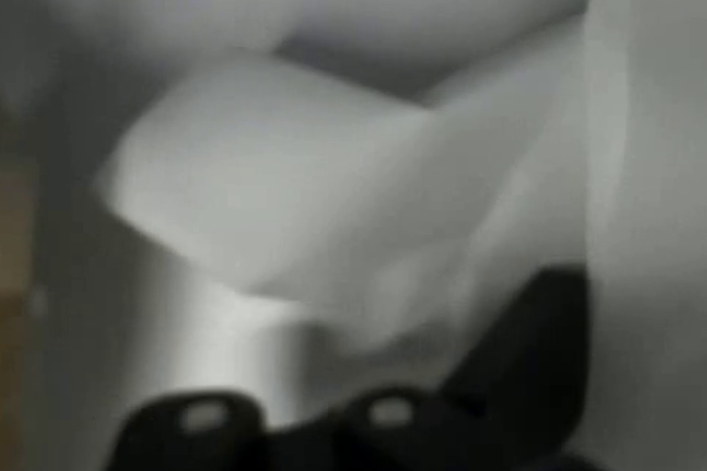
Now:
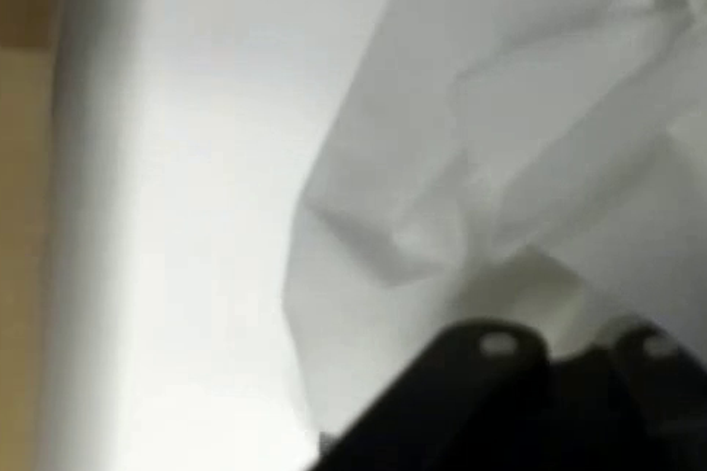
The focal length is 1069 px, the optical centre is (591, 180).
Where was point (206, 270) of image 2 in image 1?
out of view
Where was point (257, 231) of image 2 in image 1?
out of view
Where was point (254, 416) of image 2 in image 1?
out of view
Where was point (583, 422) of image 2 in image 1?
on the gripper
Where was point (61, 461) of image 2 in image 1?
out of view
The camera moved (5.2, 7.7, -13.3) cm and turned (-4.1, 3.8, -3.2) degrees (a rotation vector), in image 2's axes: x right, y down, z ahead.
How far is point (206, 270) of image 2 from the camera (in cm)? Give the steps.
Same point in image 1: out of view, so can't triangulate
Depth ≈ 28.9 cm
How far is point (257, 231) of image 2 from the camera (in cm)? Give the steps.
Same point in image 1: out of view, so can't triangulate
Depth ≈ 29.4 cm
